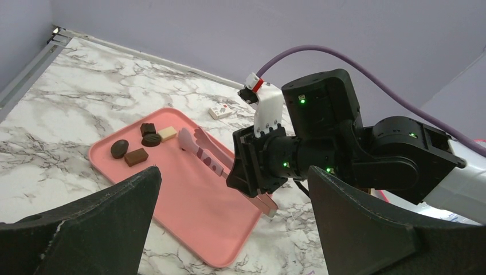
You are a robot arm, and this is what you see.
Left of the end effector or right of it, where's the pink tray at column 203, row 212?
left
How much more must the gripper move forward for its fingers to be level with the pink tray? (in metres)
0.104
